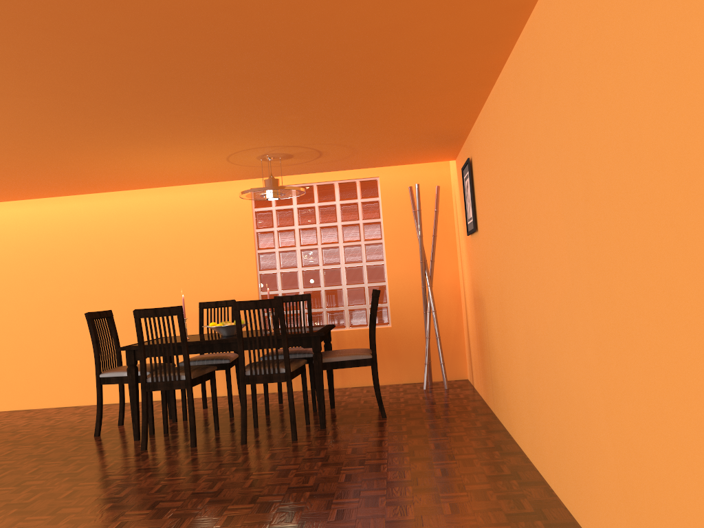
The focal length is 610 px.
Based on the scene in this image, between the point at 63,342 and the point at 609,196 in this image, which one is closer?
the point at 609,196

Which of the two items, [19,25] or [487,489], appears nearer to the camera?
[19,25]

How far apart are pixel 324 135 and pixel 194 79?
1167 mm

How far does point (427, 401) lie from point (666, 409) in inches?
119

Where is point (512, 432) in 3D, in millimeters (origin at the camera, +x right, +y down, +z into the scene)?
(818, 856, 3106)

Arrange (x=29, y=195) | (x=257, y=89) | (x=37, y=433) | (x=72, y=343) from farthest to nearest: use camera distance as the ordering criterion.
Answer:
(x=72, y=343)
(x=29, y=195)
(x=37, y=433)
(x=257, y=89)

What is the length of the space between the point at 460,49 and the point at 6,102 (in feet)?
6.16

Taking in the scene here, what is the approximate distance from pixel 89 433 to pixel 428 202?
304 cm

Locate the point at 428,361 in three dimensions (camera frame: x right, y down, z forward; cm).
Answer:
(59, 75, 468)

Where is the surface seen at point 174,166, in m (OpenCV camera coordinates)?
(-1.17, -0.65, 4.02)

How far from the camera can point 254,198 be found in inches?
161

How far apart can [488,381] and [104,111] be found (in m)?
2.65

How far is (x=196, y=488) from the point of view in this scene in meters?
2.69

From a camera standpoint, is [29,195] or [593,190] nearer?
[593,190]

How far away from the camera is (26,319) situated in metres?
5.22

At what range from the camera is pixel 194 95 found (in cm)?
264

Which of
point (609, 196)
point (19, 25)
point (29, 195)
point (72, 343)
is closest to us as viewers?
point (609, 196)

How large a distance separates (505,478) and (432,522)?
21.0 inches

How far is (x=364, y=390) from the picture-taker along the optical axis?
4806 mm

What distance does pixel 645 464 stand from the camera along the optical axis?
4.59 ft

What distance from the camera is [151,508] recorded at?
248 centimetres

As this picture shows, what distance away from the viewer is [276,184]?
3.96 metres

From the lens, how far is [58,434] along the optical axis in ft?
13.3
